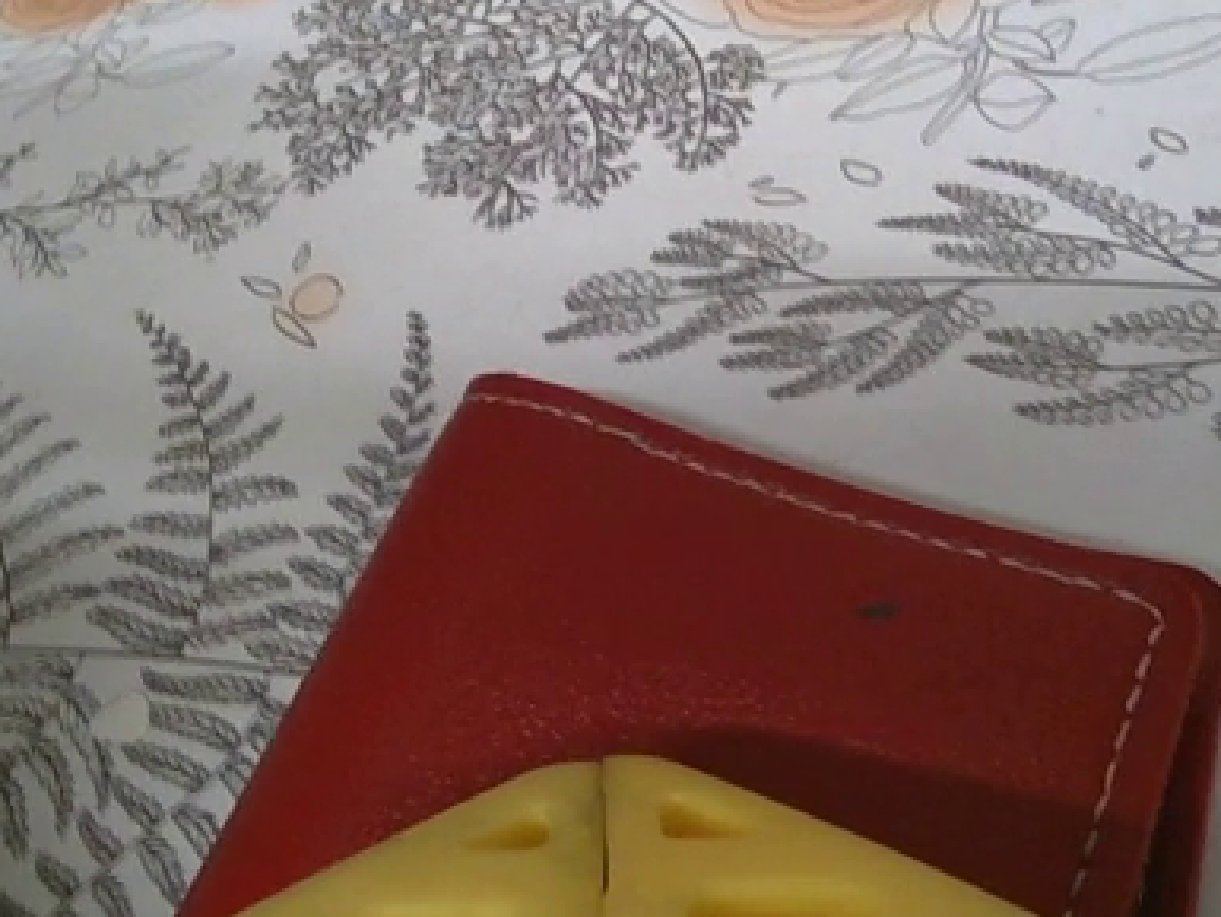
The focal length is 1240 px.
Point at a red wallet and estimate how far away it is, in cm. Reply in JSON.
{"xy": [597, 582], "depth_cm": 11.1}
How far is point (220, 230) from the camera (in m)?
0.184
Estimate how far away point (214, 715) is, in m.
0.136
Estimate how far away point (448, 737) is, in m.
0.108
